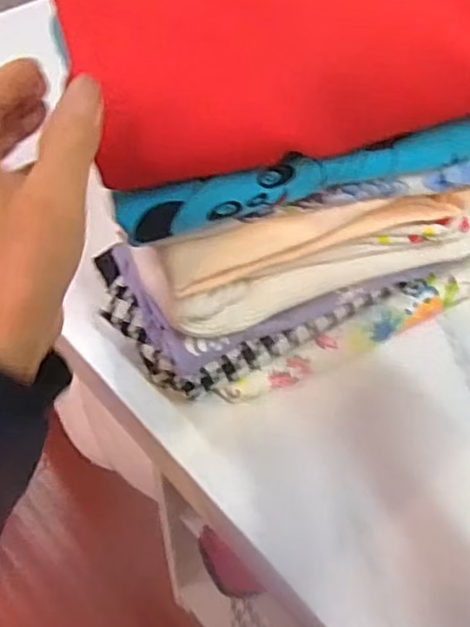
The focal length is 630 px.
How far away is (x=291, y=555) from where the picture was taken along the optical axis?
1.396 feet

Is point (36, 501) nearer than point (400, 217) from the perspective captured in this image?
No

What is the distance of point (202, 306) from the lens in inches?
16.55

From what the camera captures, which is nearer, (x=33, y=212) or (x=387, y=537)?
(x=33, y=212)

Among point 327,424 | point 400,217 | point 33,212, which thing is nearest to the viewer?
point 33,212

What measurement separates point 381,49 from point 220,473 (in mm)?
299

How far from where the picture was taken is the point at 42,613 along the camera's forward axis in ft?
3.591

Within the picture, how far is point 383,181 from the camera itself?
15.29 inches

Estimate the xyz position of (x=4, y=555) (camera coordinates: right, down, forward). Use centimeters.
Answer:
(-41.0, 43.1, 114.8)

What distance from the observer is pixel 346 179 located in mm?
375

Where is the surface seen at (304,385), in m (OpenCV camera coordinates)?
(0.054, 0.056, 0.495)

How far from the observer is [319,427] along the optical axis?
479mm

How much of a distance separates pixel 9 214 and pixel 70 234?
2.5cm

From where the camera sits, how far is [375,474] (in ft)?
1.520

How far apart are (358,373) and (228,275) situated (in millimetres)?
162

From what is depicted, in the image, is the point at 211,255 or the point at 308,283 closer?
the point at 211,255

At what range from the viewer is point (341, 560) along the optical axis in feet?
1.390

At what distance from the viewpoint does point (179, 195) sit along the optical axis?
352 millimetres

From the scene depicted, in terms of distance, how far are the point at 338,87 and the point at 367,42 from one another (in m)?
0.028

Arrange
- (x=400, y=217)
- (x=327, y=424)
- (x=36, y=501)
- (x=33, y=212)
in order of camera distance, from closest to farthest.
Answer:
(x=33, y=212)
(x=400, y=217)
(x=327, y=424)
(x=36, y=501)

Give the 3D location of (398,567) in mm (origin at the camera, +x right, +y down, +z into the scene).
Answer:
(110, 171, 429)

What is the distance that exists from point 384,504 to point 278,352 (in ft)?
0.435

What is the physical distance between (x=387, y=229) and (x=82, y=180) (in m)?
0.243
